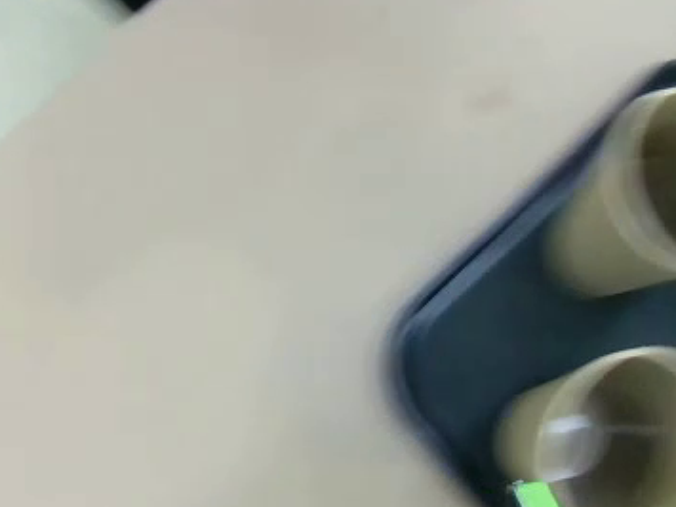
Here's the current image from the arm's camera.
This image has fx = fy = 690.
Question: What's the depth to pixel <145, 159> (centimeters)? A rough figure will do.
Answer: That's 48cm.

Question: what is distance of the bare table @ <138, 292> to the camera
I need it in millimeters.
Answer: Roughly 464mm.

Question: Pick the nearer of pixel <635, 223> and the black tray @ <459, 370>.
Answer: Pretty sure it's pixel <635, 223>.

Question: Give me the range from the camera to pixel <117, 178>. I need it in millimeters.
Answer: It's roughly 482mm from the lens.

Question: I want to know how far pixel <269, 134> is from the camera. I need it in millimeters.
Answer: About 484mm from the camera.

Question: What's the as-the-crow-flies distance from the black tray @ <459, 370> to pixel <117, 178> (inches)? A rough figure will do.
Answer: Roughly 11in.

